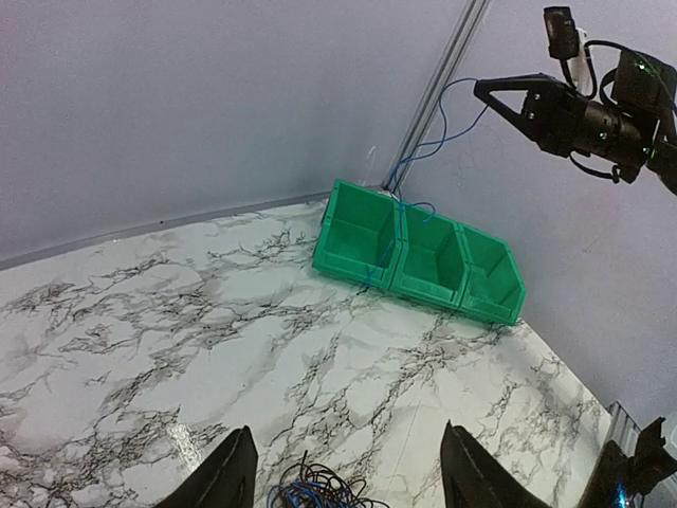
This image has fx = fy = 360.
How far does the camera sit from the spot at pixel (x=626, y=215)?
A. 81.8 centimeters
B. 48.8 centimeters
B
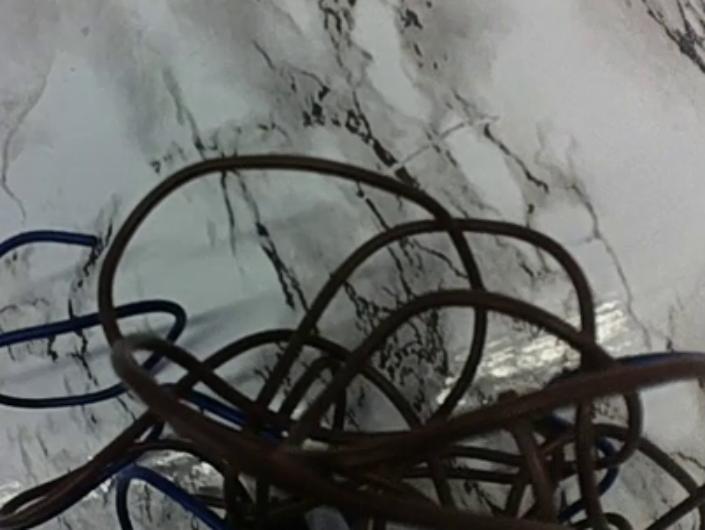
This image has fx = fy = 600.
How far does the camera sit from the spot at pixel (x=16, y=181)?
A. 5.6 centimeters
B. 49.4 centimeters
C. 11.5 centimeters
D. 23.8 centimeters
C
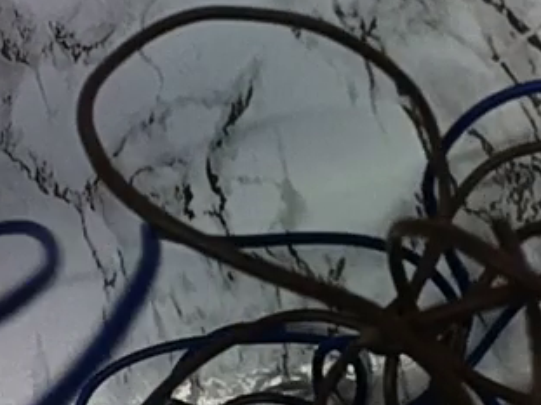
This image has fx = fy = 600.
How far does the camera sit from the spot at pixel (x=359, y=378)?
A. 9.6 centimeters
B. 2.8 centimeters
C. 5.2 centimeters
A
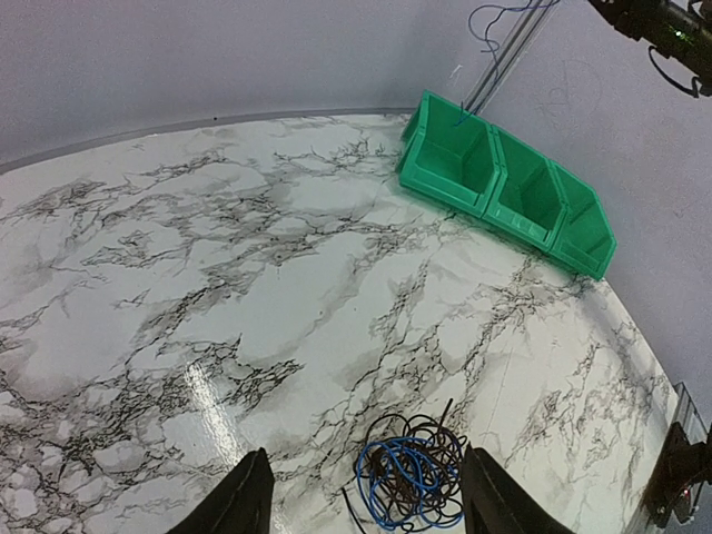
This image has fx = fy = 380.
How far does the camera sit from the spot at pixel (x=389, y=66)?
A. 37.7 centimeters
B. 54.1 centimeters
B
